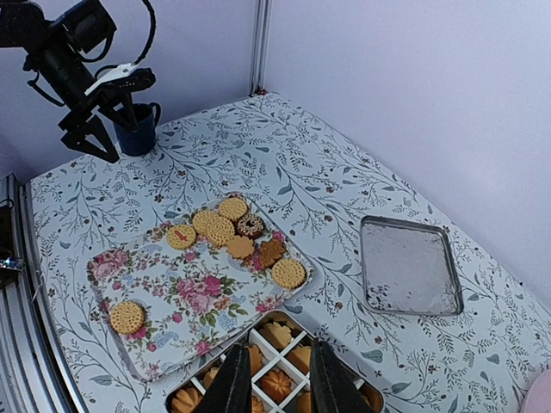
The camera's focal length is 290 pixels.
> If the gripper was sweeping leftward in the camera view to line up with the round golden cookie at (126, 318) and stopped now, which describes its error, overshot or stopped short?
Stopped short.
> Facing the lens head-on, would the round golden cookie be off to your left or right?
Right.
